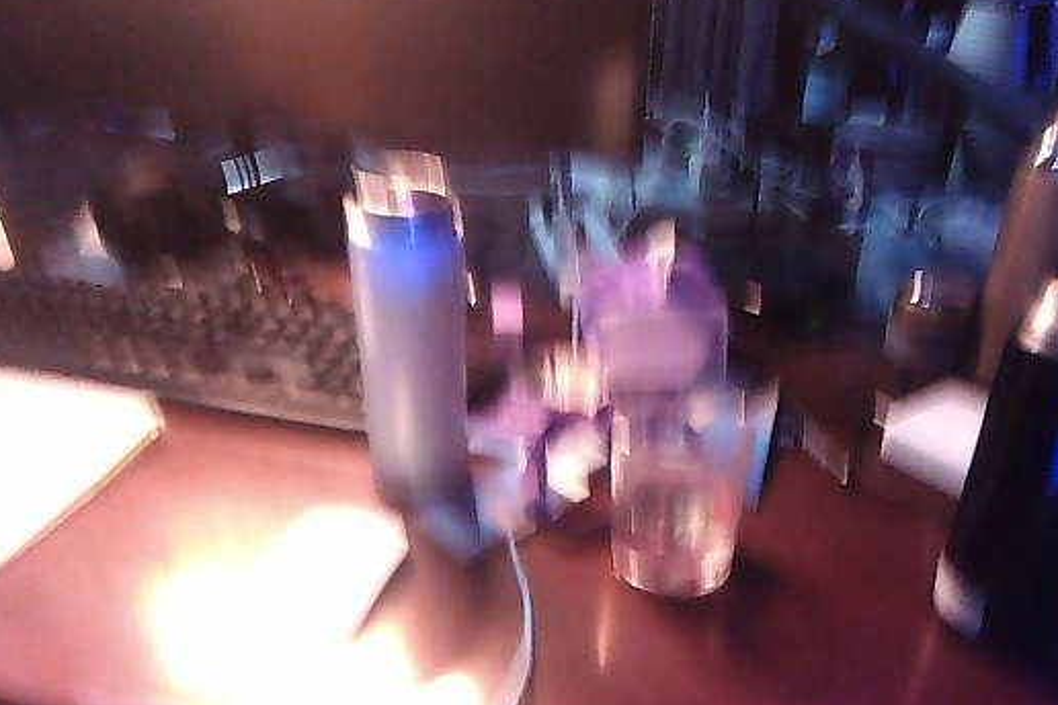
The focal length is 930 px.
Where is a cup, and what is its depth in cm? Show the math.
Position in the image: (679, 449)
Edge pixels: (612, 492), (743, 492)
Span in pixels = 743 - 612 = 131 px
Physical span ≈ 7.2 cm
Depth = focal length · physical span / span in pixels = 930 · 7.2 / 131 = 51.1 cm
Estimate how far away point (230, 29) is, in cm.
83.1
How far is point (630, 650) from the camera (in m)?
0.488
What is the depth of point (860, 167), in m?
1.090
